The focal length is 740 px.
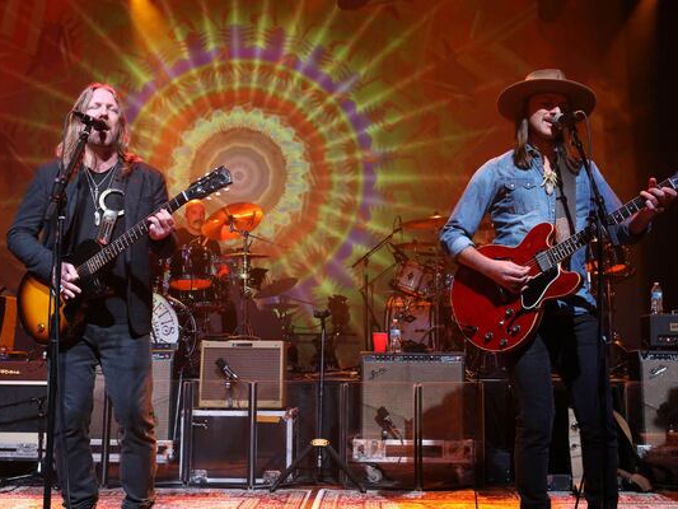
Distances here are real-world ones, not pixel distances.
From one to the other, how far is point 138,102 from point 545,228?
7.86m

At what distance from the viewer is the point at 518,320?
3240mm

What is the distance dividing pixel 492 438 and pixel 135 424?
2.99m

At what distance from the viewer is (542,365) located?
319cm

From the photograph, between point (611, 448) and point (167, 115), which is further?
point (167, 115)

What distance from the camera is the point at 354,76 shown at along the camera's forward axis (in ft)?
33.0

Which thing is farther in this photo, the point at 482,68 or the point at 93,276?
the point at 482,68

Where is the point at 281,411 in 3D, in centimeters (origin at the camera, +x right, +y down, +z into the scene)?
(-42, 117, 552)

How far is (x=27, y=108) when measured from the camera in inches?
389

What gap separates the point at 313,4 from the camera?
33.2 feet

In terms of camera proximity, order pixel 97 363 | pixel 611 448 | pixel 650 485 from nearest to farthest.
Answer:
pixel 611 448 → pixel 97 363 → pixel 650 485

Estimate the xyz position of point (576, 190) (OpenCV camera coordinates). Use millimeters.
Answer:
(1097, -296, 3414)

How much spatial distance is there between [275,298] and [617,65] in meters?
5.36

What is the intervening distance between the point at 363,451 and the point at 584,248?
95.8 inches

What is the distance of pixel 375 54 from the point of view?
10034mm

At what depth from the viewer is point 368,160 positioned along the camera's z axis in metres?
9.98

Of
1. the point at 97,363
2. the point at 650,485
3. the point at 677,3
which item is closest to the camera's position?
the point at 97,363

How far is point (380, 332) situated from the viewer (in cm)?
913

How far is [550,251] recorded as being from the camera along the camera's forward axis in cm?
325

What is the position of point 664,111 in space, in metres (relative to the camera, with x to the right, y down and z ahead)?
(3.81, -1.68, 8.66)

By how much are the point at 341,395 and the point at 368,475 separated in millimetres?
580

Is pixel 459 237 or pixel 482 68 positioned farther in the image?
pixel 482 68

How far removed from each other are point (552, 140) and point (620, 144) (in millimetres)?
6513
